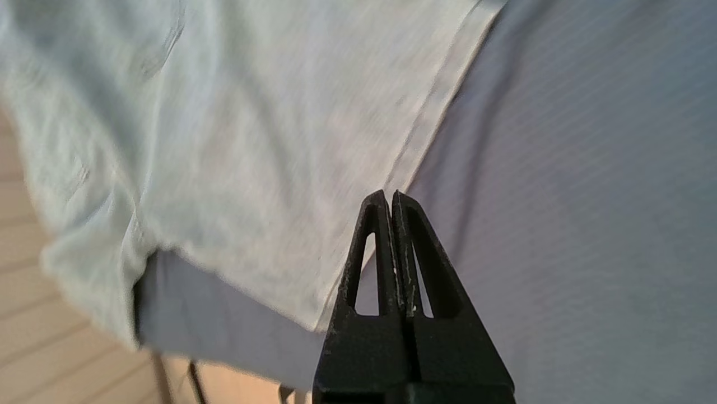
- How long would a straight line from pixel (x=581, y=111) to pixel (x=696, y=160) be in cm? Round it. Return JSON.
- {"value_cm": 7}
- If I'm looking through this camera, how far away is pixel (x=433, y=152) in cm? Round it. Return JSON.
- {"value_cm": 27}
- If I'm looking through this camera, how far away is pixel (x=639, y=246) in cm? Round it. Return JSON.
- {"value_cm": 23}
- depth of pixel (x=581, y=111)
Use cm. Round it. Return JSON.
- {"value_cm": 23}
- Compare the depth of pixel (x=373, y=55) and pixel (x=696, y=160); which is closer to the camera? Return JSON.
- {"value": "pixel (x=696, y=160)"}
- Is pixel (x=404, y=49) less than 20 cm out from the lens? Return JSON.
- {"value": false}
